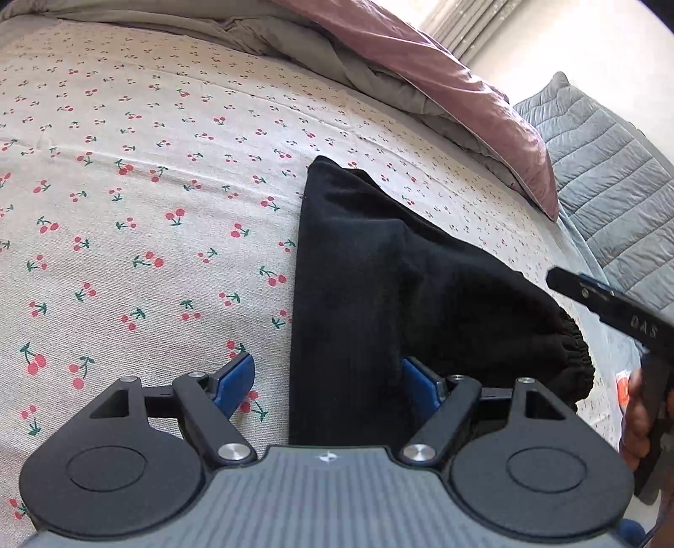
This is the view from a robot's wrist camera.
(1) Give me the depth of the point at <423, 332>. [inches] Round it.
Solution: 7 in
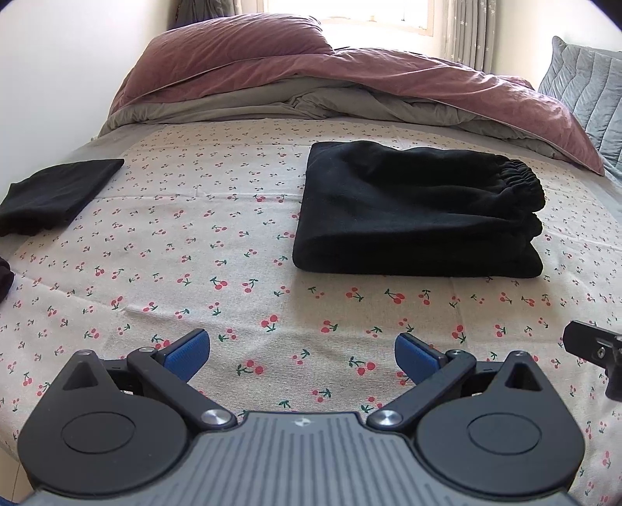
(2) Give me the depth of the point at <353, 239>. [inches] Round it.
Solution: 10 in
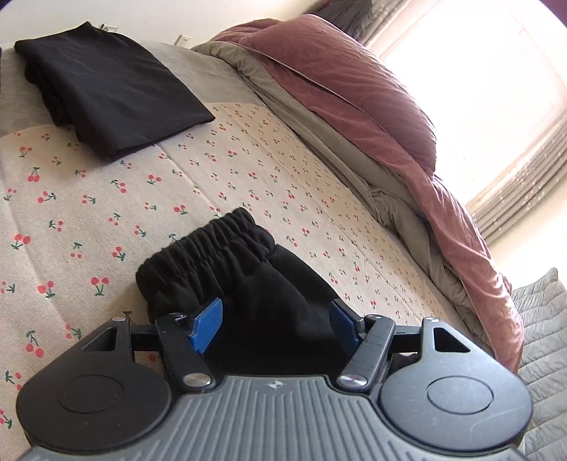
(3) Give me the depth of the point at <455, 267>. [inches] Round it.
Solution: 25 in
